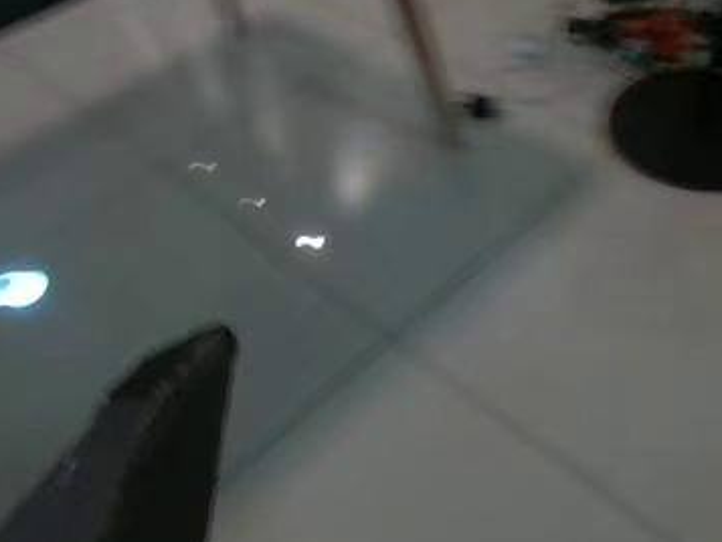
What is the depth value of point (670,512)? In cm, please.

90.6cm.

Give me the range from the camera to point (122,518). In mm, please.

75mm.

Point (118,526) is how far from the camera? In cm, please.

7.4cm.

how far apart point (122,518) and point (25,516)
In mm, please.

9mm.

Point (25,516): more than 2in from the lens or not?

Yes.

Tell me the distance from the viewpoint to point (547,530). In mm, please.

907mm.

